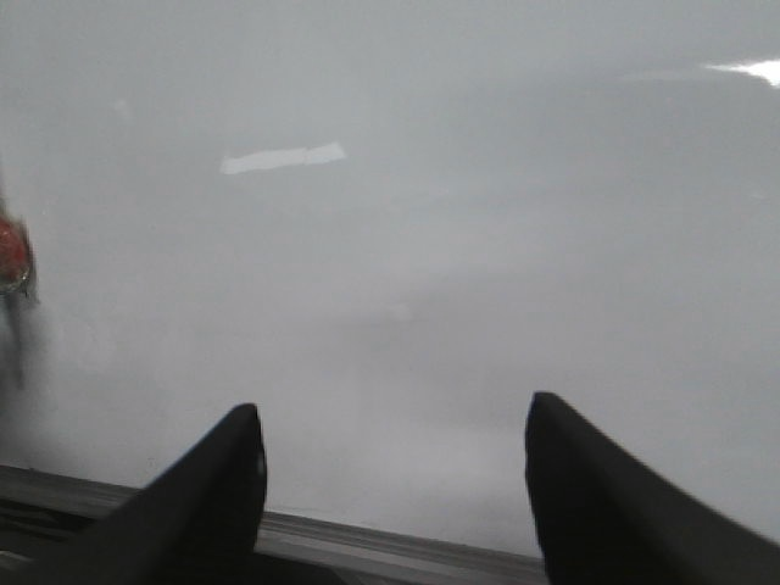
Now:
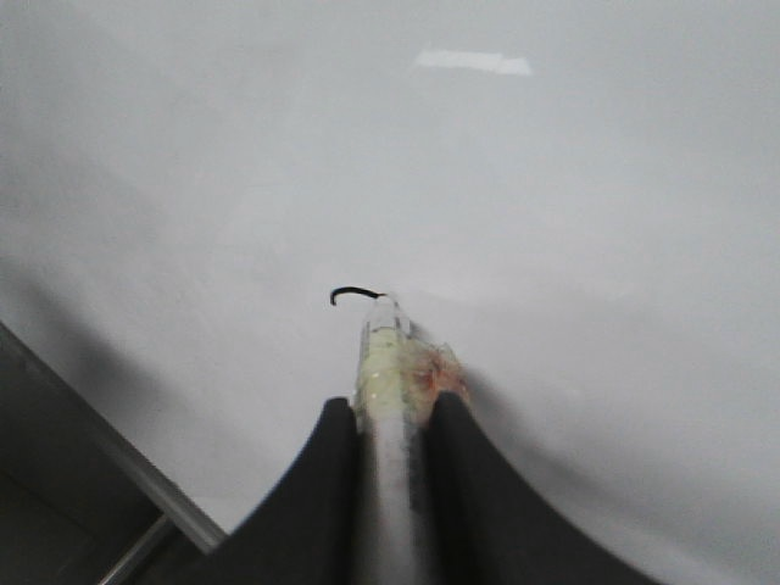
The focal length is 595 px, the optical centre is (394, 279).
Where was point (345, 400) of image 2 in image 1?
on the gripper
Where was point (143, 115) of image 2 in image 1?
out of view
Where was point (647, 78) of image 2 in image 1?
out of view
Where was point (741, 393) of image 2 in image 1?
[351, 77]
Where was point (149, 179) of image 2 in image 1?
out of view
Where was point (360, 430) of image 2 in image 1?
on the gripper
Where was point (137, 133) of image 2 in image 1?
out of view
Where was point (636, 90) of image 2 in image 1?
out of view
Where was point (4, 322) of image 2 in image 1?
out of view
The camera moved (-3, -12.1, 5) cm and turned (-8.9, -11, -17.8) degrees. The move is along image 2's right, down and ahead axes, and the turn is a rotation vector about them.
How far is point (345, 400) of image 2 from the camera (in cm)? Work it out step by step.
Same point in image 1: it moves with the camera, so can't triangulate
Depth by eye: about 11.3 cm
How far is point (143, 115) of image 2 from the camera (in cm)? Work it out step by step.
Same point in image 1: out of view, so can't triangulate
Depth by eye: about 27.8 cm
